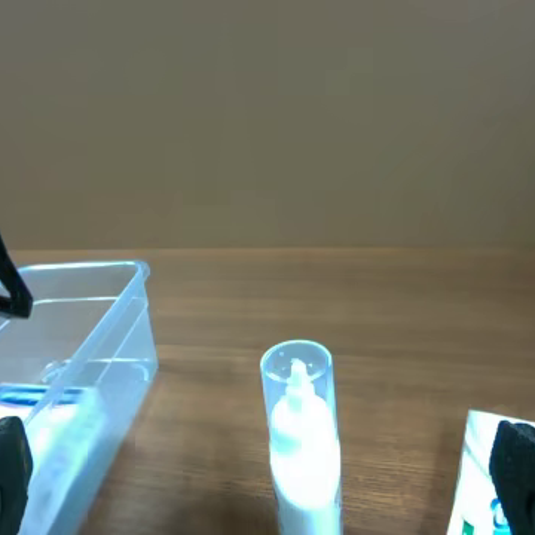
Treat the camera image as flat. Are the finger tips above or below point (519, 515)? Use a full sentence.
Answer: The finger tips appear above point (519, 515) in the camera image.
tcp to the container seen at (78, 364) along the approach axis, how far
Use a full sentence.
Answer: The remaining forward travel before the fingers are even with the container seen at (78, 364) is 15.7 centimetres.
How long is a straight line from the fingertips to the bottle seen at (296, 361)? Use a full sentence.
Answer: The bottle sits 10.1 centimetres from the gripper's fingertips.
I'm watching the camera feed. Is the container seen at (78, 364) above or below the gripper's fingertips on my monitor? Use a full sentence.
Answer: In the image, the container seen at (78, 364) is above the gripper's fingertips.
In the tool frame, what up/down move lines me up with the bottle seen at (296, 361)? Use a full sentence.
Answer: The gripper's vertical error to the bottle seen at (296, 361), expressed in its own frame, is 4.6 centimetres down.
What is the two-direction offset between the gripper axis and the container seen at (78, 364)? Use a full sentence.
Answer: Aligning the claw with the container seen at (78, 364) in the tool frame takes 11.4 centimetres left and 9.7 centimetres down.
